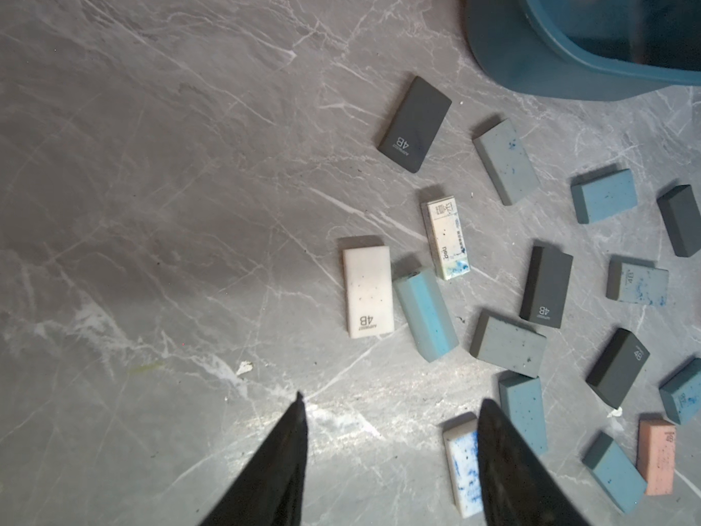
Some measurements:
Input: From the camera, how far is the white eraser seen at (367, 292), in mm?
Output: About 181 mm.
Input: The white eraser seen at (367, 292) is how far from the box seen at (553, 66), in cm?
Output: About 14.1 cm.
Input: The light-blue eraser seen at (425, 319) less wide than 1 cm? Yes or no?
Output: No.
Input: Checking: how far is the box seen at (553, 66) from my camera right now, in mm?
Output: About 168 mm.
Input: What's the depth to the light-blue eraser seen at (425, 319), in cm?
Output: About 18.6 cm.
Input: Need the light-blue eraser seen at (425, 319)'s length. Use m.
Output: About 0.045 m.
